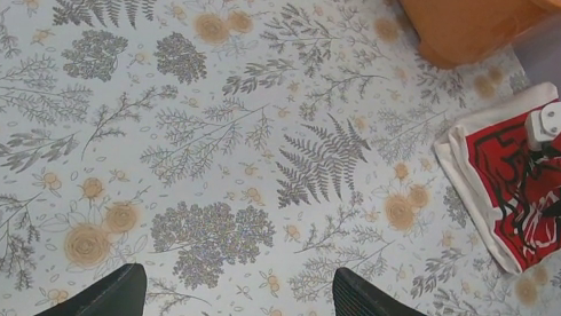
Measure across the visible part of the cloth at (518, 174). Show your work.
Real span ~ 22.1 cm
Endpoints: (490, 108), (552, 252)
Apparent span = sqrt((552 - 490)**2 + (252 - 108)**2) = 157 px
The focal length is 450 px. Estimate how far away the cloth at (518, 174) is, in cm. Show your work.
Distance = focal length * real span / apparent span = 450 * 22.1 / 157 = 63.3 cm
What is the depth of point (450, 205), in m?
0.586
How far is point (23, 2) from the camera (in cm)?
44.6
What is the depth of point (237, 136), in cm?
49.6
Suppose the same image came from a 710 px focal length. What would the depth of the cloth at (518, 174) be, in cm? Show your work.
Distance = focal length * real span / apparent span = 710 * 22.1 / 157 = 99.9 cm
